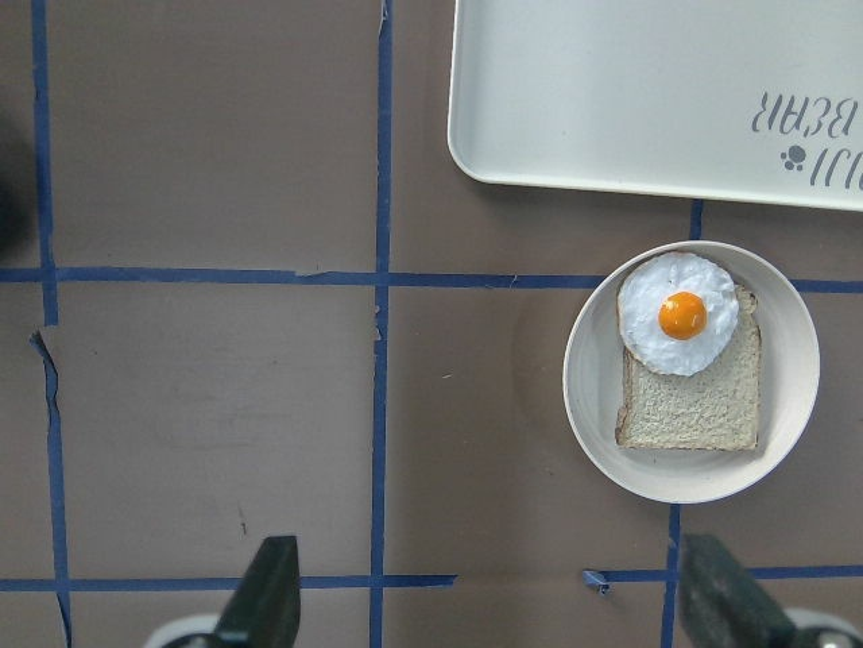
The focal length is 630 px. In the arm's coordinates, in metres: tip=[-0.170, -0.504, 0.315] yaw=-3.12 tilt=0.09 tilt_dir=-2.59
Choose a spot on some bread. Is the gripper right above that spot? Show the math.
Bread: pixel (705, 411)
Spot straight below the gripper: (421, 374)
Error right in the picture ~ 0.215 m
Error up in the picture ~ -0.032 m
Picture right, in the arm's axes = (cos(yaw), sin(yaw)) = (cos(-3.12), sin(-3.12)) = (-1.000, -0.022)
Picture up, in the arm's axes = (-sin(yaw), cos(yaw)) = (0.022, -1.000)
Move = error right * picture right + error up * picture up = 0.215 * (-1.000, -0.022) + (-0.032) * (0.022, -1.000) = (-0.216, 0.027) m
Goal = tip + move = (-0.170, -0.504) + (-0.216, 0.027) = (-0.386, -0.477) m
Length of the move = sqrt((-0.216)**2 + 0.027**2) = 0.218 m
Lined up (within 0.02 m)? 0.218 >= 0.02, so no
